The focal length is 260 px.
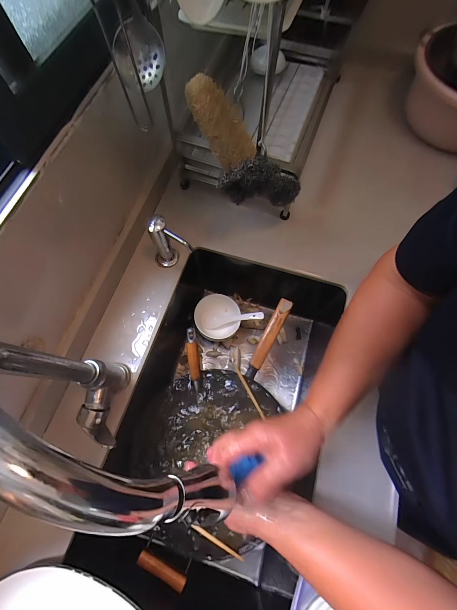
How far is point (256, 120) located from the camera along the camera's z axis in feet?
2.41

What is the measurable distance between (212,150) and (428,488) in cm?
53.2

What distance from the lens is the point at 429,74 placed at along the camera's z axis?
59.5cm

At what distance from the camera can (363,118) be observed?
2.433 feet

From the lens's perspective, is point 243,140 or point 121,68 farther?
point 243,140

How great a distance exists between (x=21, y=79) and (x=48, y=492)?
438 mm

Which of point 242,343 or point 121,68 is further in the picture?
point 242,343

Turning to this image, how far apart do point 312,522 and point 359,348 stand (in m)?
0.21

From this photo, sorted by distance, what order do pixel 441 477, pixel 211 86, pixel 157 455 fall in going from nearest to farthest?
pixel 441 477 → pixel 211 86 → pixel 157 455

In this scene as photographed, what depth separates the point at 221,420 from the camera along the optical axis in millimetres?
579

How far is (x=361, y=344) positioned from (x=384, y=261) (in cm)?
11.3

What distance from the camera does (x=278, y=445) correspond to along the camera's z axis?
0.994 ft

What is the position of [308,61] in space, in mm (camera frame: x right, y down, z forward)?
(221, -669, 728)

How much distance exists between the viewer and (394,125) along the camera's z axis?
0.77m

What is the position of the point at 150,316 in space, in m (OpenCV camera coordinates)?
(-0.158, 0.024, 0.533)

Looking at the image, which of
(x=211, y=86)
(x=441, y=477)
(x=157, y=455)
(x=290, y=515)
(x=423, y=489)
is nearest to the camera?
(x=441, y=477)

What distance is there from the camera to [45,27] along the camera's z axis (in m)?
0.33

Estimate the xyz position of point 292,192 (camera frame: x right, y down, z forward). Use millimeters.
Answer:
(120, -210, 491)

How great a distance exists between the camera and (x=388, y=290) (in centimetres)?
32.9

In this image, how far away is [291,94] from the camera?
734mm

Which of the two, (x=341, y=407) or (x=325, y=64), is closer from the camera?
(x=341, y=407)

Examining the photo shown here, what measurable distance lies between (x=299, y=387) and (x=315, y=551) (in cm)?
40.9

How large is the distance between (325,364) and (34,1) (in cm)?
56.3
